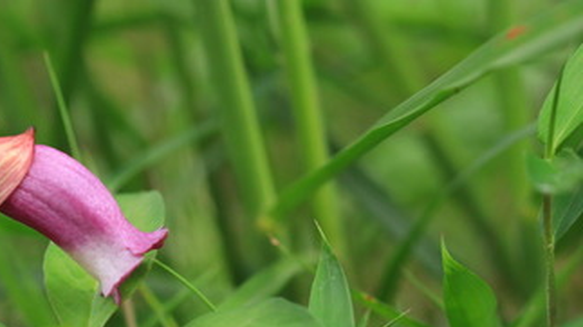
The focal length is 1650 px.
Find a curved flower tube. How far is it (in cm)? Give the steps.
Position in the image: (80, 217)
Edges: (29, 172), (136, 266)
Apparent size = √((136 - 29)² + (266 - 172)²) = 142 px
Physical size ≈ 2.1 cm
Depth = focal length · physical size / apparent size = 1650 · 2.1 / 142 = 24.4 cm
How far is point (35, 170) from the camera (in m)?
0.242
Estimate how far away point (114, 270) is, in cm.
24.3
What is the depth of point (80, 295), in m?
0.250
